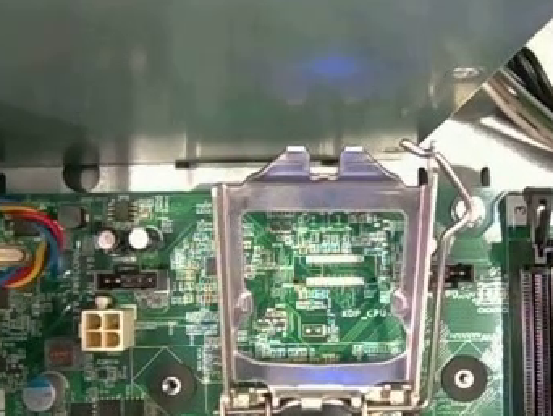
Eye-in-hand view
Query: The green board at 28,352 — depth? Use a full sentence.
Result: Measured from the camera, the green board at 28,352 is 16.3cm away.
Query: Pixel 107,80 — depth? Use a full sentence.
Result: Measured from the camera, pixel 107,80 is 10.2cm away.
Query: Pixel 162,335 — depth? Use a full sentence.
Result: Measured from the camera, pixel 162,335 is 16.3cm away.
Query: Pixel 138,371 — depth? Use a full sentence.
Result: Measured from the camera, pixel 138,371 is 16.2cm away.
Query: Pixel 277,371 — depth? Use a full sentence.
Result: Measured from the camera, pixel 277,371 is 15.6cm away.
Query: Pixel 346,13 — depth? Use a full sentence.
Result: Measured from the camera, pixel 346,13 is 7.7cm away.
